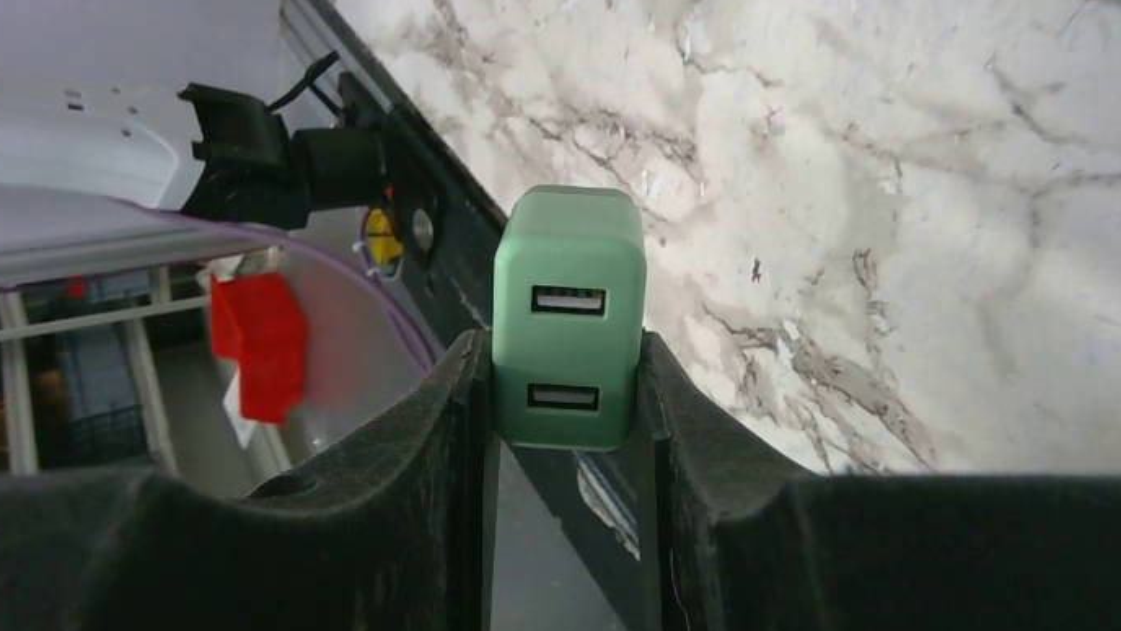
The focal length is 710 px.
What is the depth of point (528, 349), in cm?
12.1
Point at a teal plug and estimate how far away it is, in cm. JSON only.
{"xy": [567, 260], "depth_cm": 11.7}
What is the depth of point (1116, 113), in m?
0.174
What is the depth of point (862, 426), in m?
0.249
